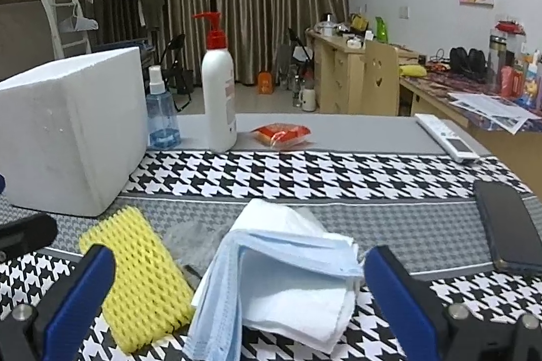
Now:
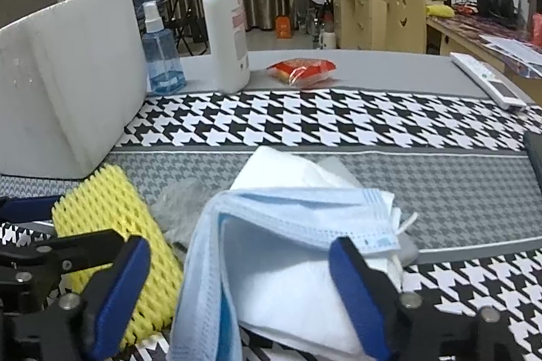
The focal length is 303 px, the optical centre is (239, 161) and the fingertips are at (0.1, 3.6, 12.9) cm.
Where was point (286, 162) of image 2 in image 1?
[273, 210]
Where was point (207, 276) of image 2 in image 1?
[225, 289]
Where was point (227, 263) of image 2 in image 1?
[240, 281]
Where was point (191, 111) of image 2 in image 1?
[187, 166]
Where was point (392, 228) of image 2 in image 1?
[356, 261]
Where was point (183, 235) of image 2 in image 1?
[189, 262]
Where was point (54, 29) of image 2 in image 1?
[84, 87]
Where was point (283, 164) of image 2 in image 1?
[271, 211]
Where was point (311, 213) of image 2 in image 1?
[298, 250]
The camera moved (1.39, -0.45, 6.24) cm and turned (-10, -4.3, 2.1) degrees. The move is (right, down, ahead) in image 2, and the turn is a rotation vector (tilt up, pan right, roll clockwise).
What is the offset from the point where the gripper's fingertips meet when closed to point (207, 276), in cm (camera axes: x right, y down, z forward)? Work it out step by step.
Match in image 1: (225, 289)
Lens distortion: too large to triangulate
Depth by eye ≈ 11.2 cm
Right of the camera ≈ -1.2 cm
Down from the camera ≈ 4.5 cm
From the fingertips = (right, down, depth) − fingertips = (-1.2, 4.5, 11.2) − (0.1, 3.6, 12.9) = (-1.3, 0.9, -1.7) cm
Would closing now pinch that exact spot? yes
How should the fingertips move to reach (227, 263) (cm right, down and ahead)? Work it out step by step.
Match in image 1: (240, 281)
Lens distortion: small
Corrected for the turn = (240, 281) rotated by (10, 4.3, -2.1) degrees = (265, 223)
Disparity in y = 223 − 263 = -40 px
Pixels from centre = 223 − 161 = 62 px
Depth = (focal length × move down − pixels from centre × move ahead) / disparity = (303 × (-0.45) − 62 × 6.24) / (-40) = (-136.35 − 386.88) / (-40) = -523.23 / (-40) = 13.1 cm
Right of the camera ≈ -0.5 cm
Down from the camera ≈ 4.6 cm
From the fingertips = (right, down, depth) − fingertips = (-0.5, 4.6, 13.1) − (0.1, 3.6, 12.9) = (-0.6, 1.0, 0.2) cm
Would closing now pinch that exact spot? yes
